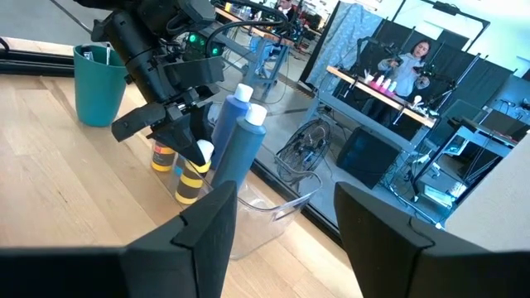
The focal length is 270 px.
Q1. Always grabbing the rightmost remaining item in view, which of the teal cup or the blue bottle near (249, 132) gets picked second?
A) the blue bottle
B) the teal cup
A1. B

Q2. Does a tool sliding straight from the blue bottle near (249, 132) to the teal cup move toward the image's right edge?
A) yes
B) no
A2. B

